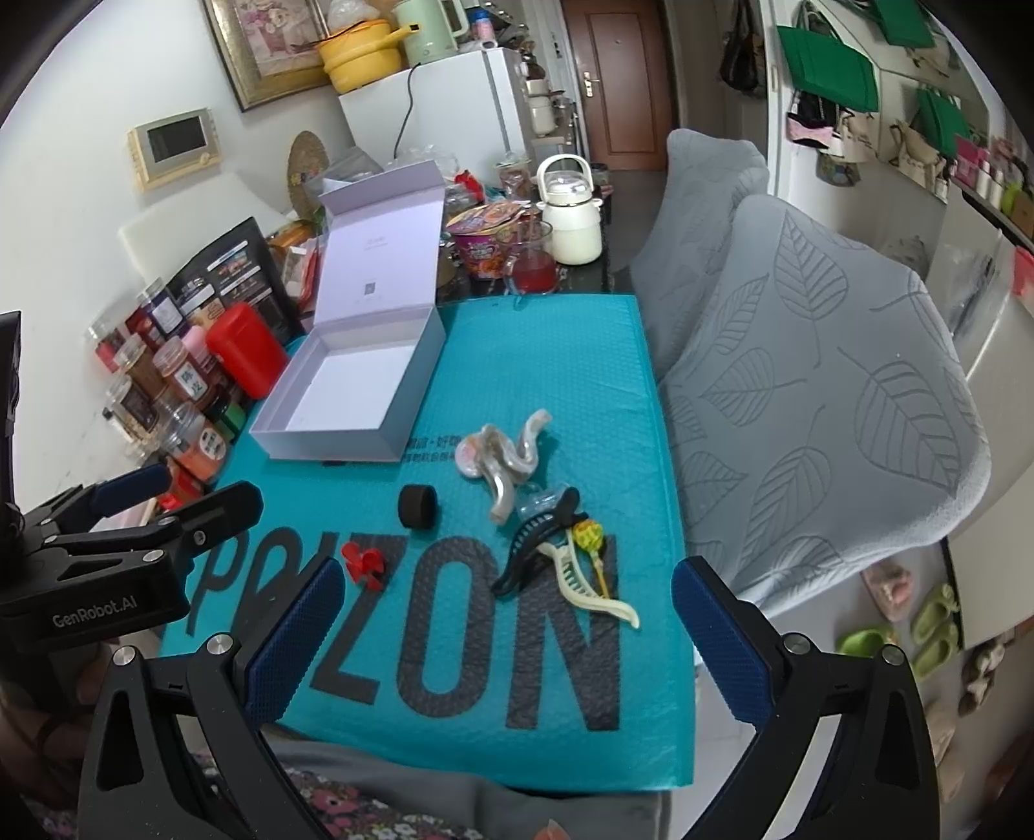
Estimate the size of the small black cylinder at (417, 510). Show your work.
Physical span ~ 4.5 cm
Edges: (417, 484), (417, 531)
Apparent span = 531 - 484 = 47 px
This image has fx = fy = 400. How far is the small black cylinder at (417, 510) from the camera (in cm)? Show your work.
Depth = focal length * physical span / apparent span = 400 * 4.5 / 47 = 38.3 cm
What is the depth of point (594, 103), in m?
2.642
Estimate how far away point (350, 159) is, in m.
0.616
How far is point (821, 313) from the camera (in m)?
0.305
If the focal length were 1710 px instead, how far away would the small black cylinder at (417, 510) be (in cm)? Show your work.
Depth = focal length * physical span / apparent span = 1710 * 4.5 / 47 = 163.7 cm
